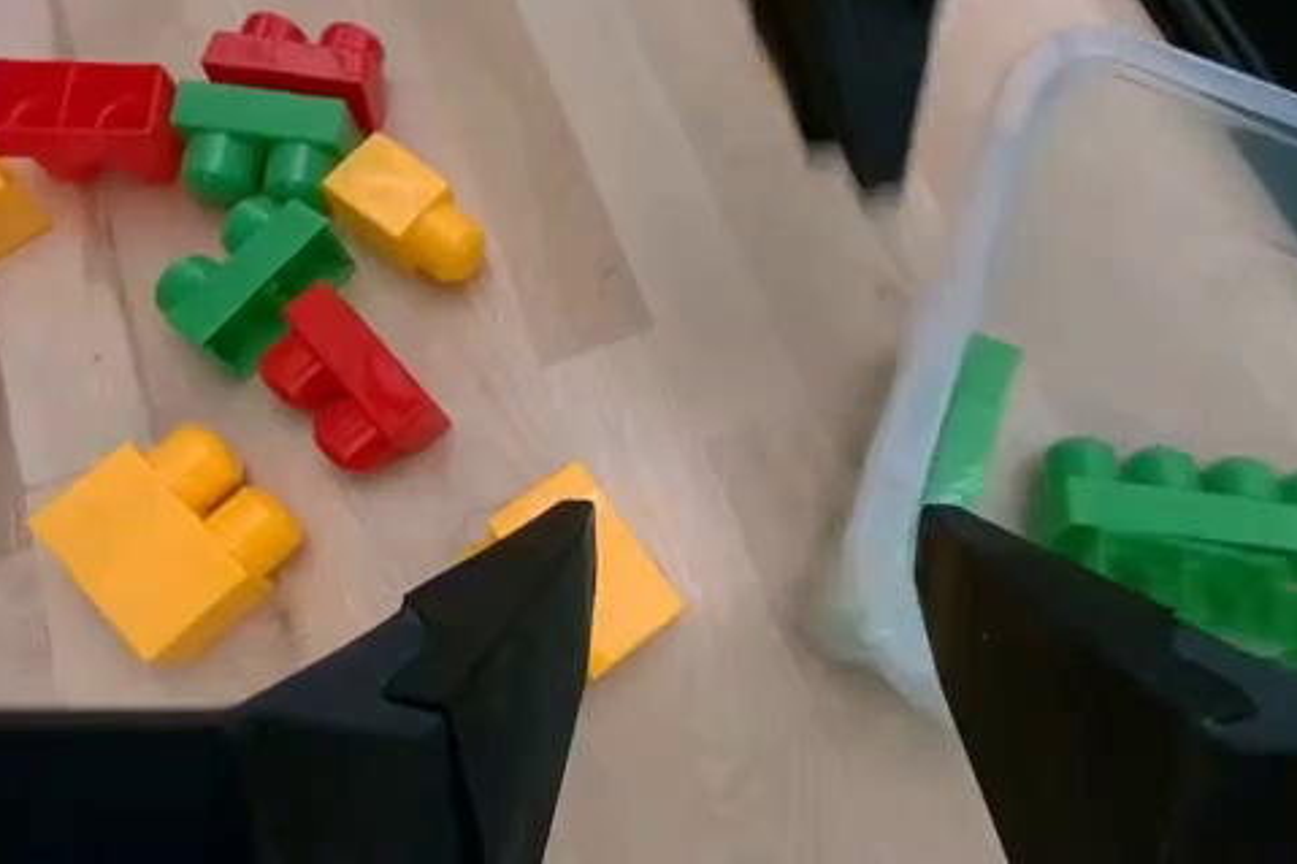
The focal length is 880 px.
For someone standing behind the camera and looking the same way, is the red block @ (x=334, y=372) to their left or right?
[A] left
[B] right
A
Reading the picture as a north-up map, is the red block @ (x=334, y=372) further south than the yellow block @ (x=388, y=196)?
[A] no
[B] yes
B
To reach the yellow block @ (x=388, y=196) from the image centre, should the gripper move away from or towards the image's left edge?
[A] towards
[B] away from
A
